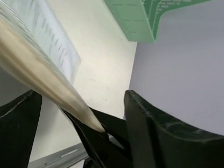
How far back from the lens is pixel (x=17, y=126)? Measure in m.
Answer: roughly 0.101 m
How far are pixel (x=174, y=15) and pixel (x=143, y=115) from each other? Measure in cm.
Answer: roughly 84.6 cm
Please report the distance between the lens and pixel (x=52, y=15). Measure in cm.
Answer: roughly 31.6 cm
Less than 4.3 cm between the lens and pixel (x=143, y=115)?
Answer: no
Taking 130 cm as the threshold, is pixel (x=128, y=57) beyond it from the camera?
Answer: no
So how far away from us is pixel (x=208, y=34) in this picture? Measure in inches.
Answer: roughly 32.2 in
